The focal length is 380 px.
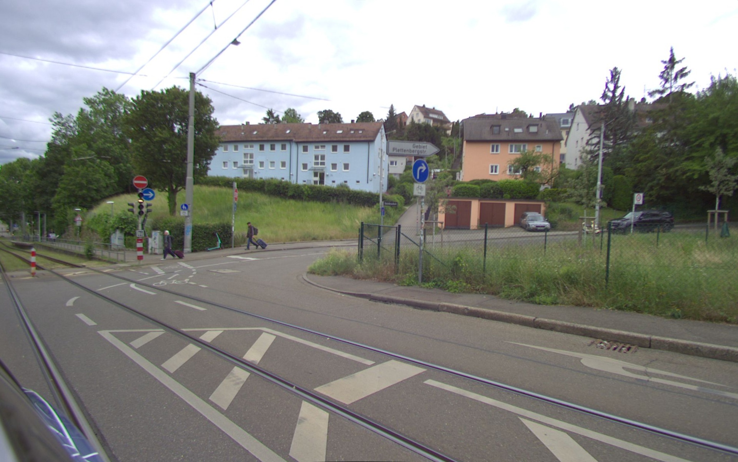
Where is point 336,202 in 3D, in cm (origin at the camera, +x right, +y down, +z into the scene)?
(-316, -310, 4536)

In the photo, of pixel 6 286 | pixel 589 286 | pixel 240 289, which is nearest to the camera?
pixel 589 286

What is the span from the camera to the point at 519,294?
822 cm

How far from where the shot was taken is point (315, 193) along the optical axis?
46135mm

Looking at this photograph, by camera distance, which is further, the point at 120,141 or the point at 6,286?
the point at 120,141

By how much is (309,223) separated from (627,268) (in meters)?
28.0

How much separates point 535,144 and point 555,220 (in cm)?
2339

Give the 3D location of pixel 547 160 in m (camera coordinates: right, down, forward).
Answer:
(24.72, -9.02, 51.51)

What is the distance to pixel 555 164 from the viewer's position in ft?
168

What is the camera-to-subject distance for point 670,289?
6.60 metres

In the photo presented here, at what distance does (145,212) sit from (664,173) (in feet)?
165

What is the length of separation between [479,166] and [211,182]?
126ft

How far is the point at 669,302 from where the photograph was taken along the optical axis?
6520mm

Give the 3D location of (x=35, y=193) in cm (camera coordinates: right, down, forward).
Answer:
(-4988, -533, 5828)

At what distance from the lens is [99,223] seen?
37.3m

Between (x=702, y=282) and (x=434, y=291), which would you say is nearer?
(x=702, y=282)

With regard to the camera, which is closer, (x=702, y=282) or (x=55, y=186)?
(x=702, y=282)

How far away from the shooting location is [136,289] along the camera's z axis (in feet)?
35.5

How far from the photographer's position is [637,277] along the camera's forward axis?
699 centimetres

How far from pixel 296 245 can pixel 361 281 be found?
1510cm

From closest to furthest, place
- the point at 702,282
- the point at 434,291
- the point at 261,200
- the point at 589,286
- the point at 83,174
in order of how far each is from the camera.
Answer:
the point at 702,282 → the point at 589,286 → the point at 434,291 → the point at 261,200 → the point at 83,174

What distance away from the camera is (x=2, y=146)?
55.6 feet

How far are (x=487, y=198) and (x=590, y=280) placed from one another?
30.2 meters
